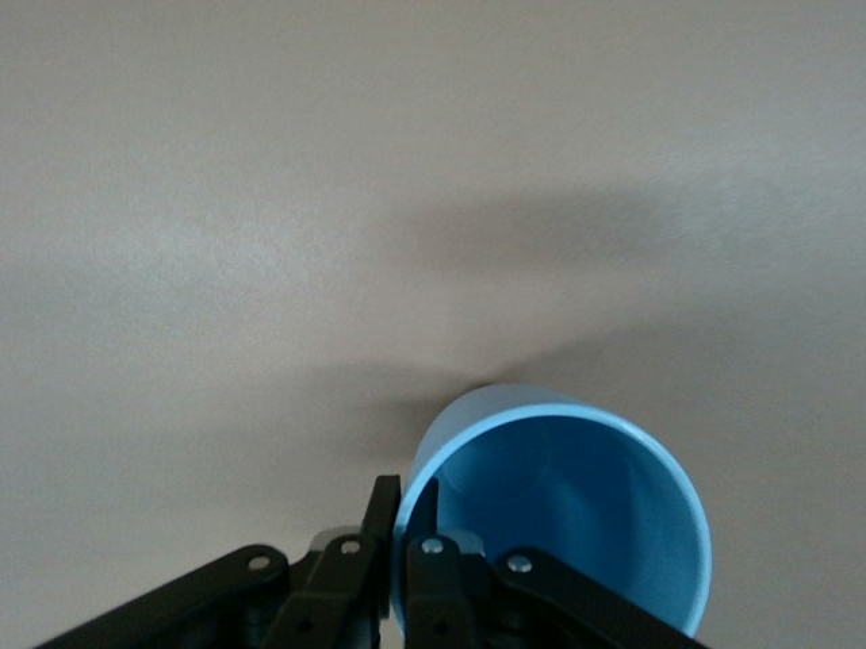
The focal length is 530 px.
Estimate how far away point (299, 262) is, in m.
0.217
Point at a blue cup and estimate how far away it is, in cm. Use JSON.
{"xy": [536, 467], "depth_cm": 22.2}
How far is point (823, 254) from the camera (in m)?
0.221
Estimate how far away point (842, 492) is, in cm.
23.7
